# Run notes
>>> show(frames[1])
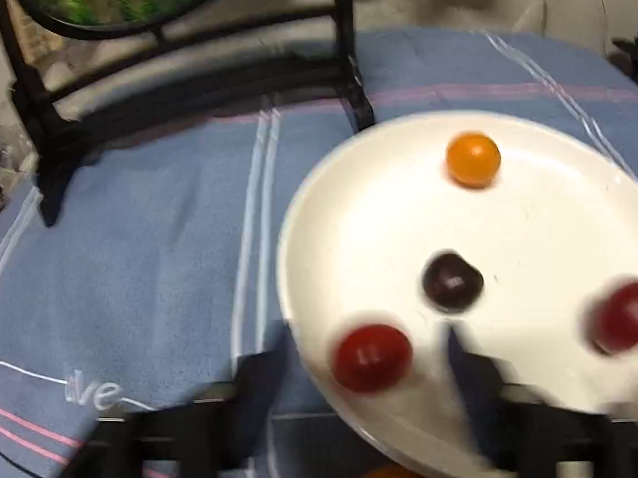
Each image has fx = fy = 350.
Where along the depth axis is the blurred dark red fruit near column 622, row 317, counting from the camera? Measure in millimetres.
That's 134 mm.
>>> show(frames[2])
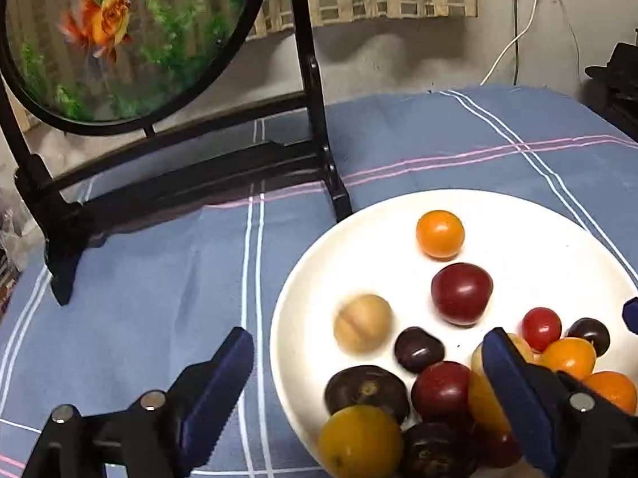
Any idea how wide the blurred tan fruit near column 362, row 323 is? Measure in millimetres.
roughly 37 mm
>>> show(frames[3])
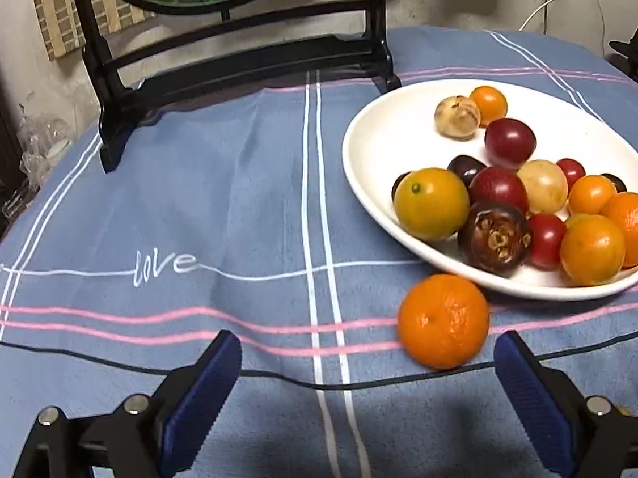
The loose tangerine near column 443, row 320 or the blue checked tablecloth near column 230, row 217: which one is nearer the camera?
Pretty sure it's the loose tangerine.
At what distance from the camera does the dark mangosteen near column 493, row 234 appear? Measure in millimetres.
Depth: 174 mm.
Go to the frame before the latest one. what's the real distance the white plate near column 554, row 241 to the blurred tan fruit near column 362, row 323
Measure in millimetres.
It's about 174 mm.
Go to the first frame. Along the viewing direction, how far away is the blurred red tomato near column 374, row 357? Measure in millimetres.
I'd say 124 mm.
